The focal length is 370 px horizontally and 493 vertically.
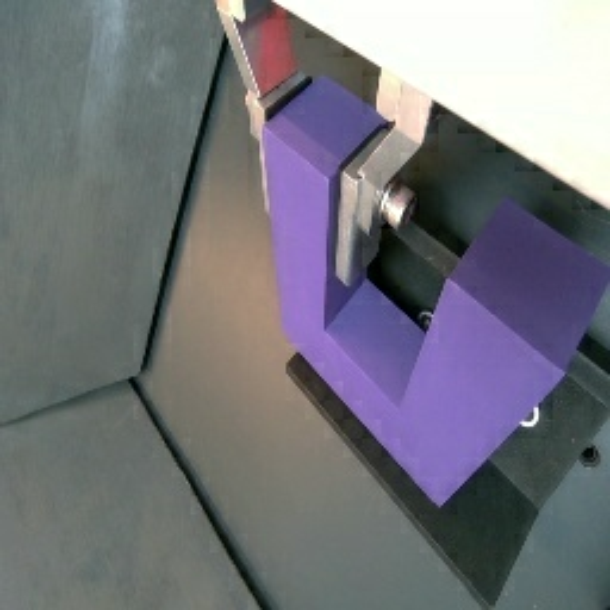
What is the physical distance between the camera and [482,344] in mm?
97

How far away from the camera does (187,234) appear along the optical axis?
299mm

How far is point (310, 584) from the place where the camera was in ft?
0.810

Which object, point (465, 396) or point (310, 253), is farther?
point (310, 253)

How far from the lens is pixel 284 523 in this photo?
257mm

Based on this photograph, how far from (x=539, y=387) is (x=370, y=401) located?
0.081m

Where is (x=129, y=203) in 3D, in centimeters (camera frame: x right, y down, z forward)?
(-13.1, -5.9, 28.8)

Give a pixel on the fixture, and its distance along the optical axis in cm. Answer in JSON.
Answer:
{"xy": [489, 544], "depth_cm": 15.5}

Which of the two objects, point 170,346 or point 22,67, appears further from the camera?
point 170,346

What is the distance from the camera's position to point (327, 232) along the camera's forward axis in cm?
12.6

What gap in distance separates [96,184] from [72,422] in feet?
0.569

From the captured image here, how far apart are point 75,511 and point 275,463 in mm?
186

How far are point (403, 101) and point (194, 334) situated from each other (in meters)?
0.237

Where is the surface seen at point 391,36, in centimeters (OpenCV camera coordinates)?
(1.9, -4.0, 7.4)

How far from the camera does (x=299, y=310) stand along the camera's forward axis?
174 millimetres

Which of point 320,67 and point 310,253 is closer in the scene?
point 310,253

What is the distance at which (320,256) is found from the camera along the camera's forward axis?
0.136 m

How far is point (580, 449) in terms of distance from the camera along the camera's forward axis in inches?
5.92
